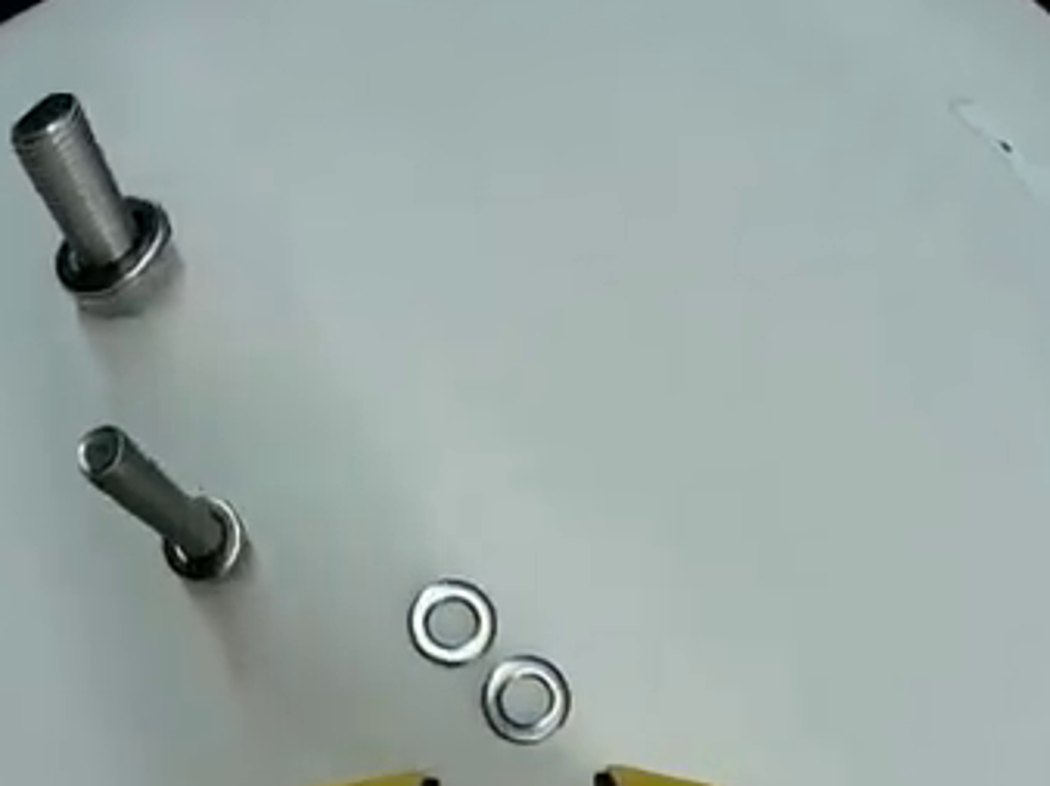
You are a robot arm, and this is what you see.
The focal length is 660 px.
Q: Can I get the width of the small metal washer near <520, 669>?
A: Probably around 19 mm.
